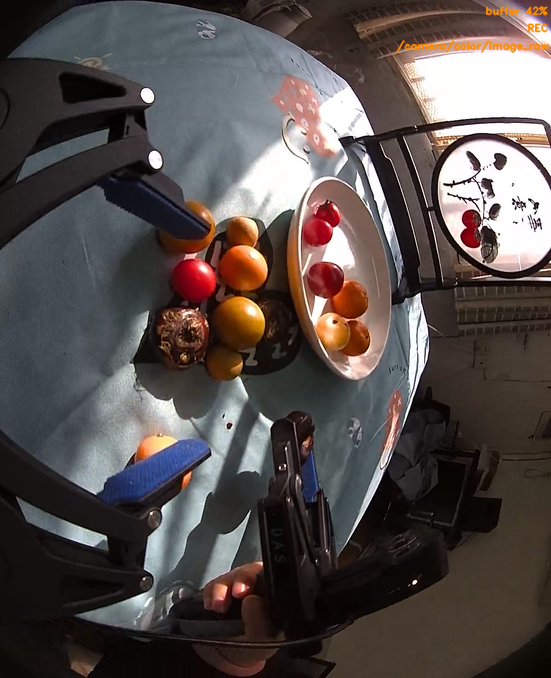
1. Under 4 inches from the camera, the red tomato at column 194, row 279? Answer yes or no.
No
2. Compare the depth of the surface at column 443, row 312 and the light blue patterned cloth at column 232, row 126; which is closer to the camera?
The light blue patterned cloth at column 232, row 126
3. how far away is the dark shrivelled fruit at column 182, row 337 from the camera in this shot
About 6.1 inches
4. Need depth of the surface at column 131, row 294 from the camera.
About 5.7 inches
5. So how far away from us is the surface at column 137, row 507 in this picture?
About 2.4 inches
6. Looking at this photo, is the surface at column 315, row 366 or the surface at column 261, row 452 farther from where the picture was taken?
The surface at column 315, row 366
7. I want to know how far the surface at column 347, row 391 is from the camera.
About 13.8 inches
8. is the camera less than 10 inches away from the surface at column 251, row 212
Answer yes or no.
Yes
